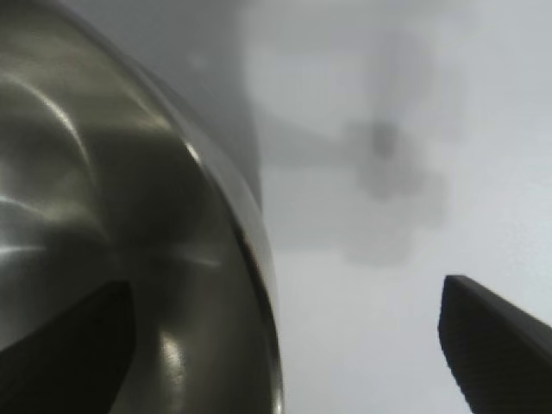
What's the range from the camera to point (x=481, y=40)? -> 17.0 centimetres.
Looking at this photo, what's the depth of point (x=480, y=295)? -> 10.4 centimetres.
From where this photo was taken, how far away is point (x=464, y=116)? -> 17.4 centimetres.
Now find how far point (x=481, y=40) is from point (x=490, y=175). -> 5.2 centimetres.
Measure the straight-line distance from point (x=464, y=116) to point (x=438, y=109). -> 1.0 centimetres.
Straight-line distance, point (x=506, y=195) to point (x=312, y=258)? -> 8.1 centimetres.
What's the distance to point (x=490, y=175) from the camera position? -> 17.5 centimetres.
